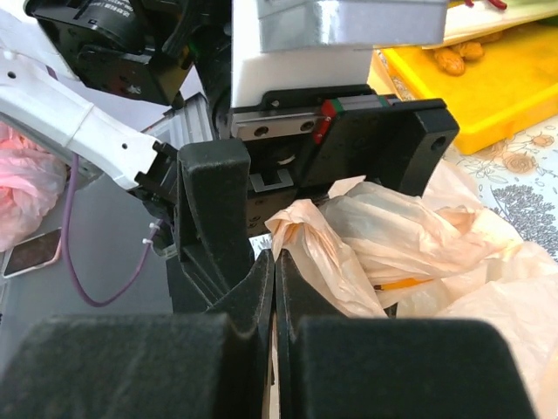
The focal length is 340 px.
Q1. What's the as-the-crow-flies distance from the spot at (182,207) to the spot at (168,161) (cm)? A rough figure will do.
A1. about 31 centimetres

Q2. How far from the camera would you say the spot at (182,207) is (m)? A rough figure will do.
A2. about 0.15 metres

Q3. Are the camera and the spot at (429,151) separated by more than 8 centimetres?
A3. yes

